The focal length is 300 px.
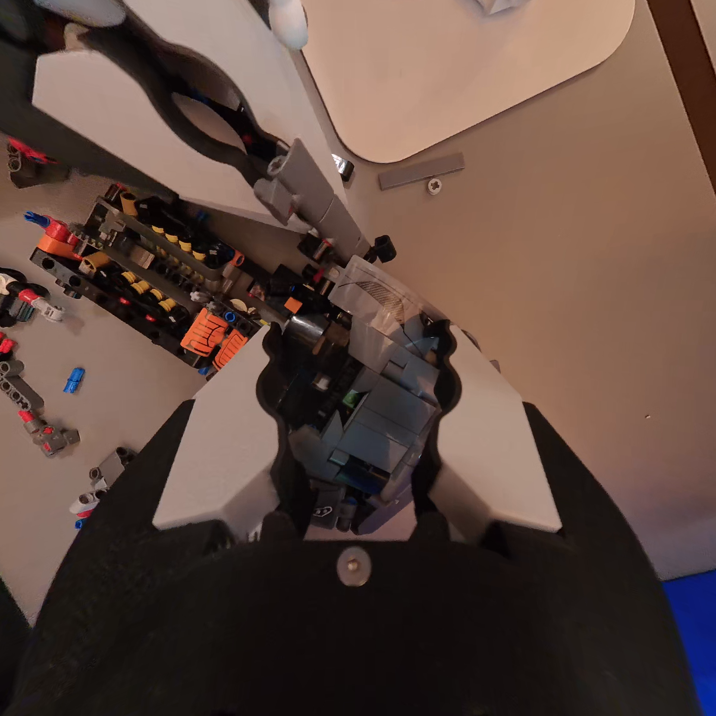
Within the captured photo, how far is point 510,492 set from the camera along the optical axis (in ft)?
0.213

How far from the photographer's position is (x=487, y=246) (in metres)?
0.175

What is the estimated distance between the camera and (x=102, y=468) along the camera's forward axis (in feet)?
0.597

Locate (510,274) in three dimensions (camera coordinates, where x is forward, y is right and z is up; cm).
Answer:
(17.6, 8.9, 4.9)

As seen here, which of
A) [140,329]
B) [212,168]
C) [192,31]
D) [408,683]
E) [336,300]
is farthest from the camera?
[140,329]

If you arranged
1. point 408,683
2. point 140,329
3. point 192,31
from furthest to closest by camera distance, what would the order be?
point 140,329 > point 192,31 > point 408,683

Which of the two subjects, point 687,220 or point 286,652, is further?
point 687,220

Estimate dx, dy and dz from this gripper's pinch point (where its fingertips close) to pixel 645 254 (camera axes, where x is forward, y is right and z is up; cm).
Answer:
(2.0, 16.5, 4.5)

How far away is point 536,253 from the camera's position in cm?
17.5

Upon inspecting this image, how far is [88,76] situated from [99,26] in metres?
0.027

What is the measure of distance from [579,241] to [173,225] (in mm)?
223

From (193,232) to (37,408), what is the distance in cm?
15.6

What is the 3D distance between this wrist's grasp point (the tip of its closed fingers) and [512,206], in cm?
11.5

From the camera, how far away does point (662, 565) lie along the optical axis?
0.190 m

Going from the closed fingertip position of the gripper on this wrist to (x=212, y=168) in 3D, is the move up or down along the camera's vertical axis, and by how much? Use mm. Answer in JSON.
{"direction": "up", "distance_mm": 54}

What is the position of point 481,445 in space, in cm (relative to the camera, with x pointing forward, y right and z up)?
(7.6, 3.1, -2.2)

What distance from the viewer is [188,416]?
8.3 cm

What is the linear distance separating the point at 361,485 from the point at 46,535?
0.222 metres

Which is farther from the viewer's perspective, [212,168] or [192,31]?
[212,168]

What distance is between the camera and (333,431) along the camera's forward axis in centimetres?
13.9

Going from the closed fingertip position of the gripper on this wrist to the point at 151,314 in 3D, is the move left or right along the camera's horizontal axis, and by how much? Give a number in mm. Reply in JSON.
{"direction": "left", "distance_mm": 110}

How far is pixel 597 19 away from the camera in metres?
0.159

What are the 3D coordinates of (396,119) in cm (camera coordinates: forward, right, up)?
(16.7, 2.2, 13.3)

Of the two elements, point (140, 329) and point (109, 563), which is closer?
point (109, 563)

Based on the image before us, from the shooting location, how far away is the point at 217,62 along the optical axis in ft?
0.302

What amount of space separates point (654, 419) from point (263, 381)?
228 mm

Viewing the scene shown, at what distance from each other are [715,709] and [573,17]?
0.334 meters
